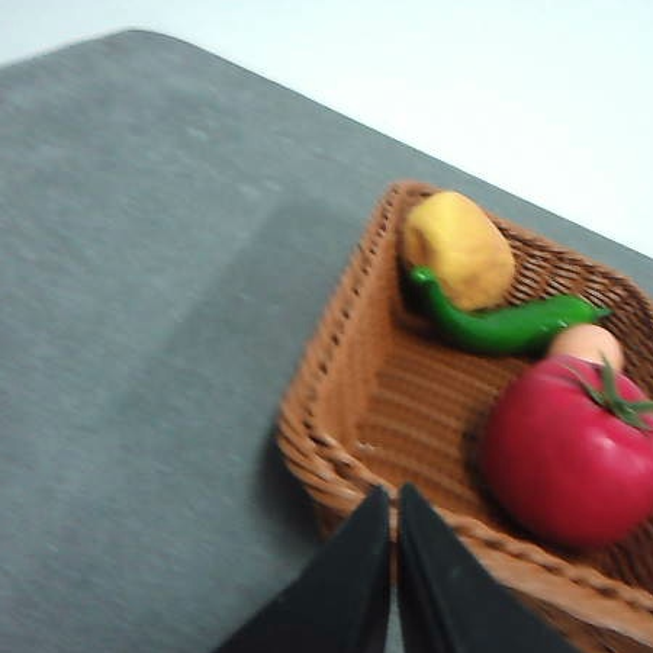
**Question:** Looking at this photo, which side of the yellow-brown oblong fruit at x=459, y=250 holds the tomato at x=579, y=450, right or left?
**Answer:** right

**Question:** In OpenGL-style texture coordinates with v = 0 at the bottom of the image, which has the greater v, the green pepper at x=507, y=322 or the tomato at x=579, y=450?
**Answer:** the green pepper

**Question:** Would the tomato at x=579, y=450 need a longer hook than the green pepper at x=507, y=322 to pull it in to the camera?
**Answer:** no

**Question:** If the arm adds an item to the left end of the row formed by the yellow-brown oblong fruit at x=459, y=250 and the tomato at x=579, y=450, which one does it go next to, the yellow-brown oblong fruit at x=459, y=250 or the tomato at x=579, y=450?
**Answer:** the yellow-brown oblong fruit

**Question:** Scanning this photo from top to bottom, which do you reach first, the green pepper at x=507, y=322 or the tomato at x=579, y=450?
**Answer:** the green pepper

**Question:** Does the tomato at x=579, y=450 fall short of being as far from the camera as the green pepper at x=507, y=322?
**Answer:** yes

